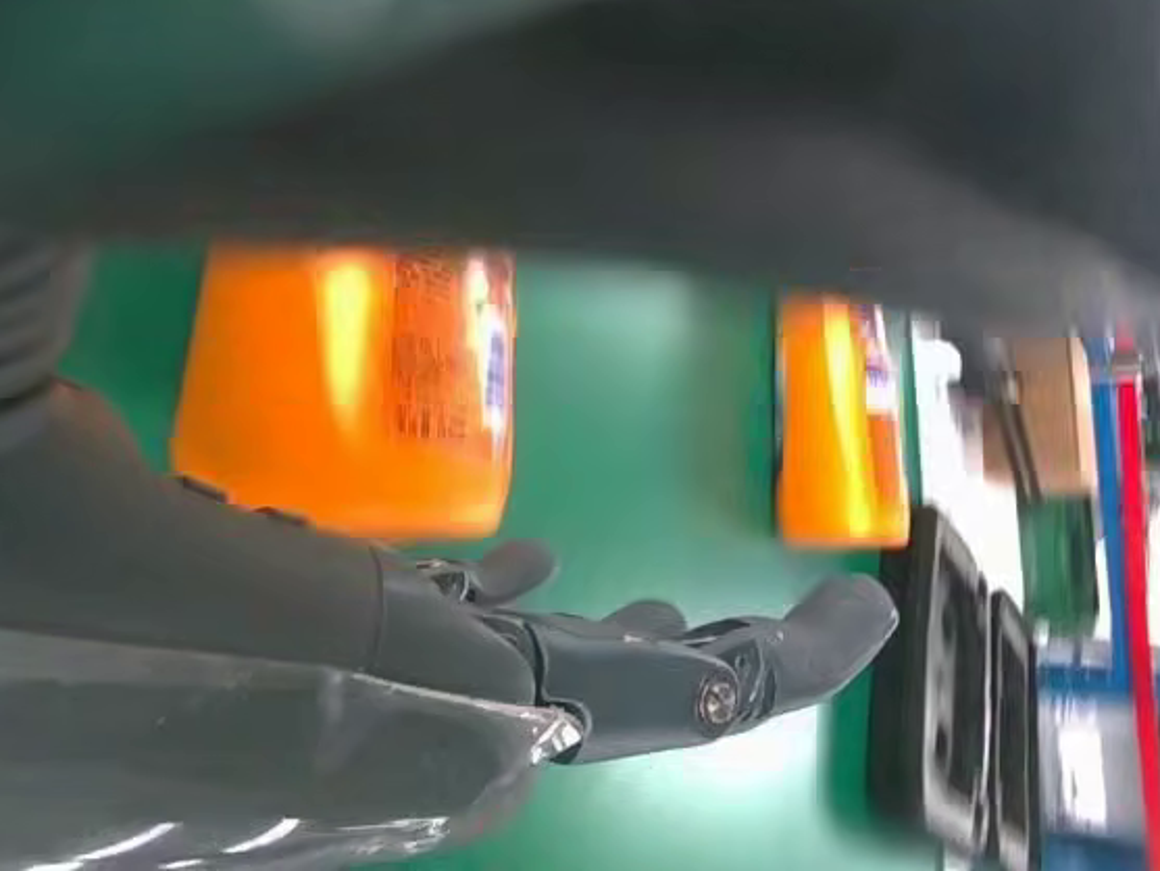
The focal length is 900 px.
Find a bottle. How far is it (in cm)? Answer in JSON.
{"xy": [840, 469], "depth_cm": 55.7}
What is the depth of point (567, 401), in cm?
40.5
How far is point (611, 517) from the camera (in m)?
0.43
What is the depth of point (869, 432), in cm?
56.5
